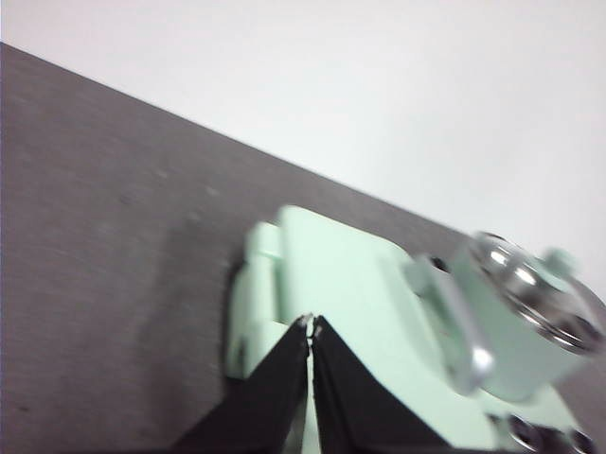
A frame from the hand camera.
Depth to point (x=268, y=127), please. Approximately 72.1cm.
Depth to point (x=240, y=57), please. Approximately 64.8cm.
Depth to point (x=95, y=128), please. Approximately 54.4cm.
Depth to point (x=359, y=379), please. Approximately 8.5cm.
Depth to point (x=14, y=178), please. Approximately 40.8cm.
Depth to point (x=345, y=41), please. Approximately 65.6cm.
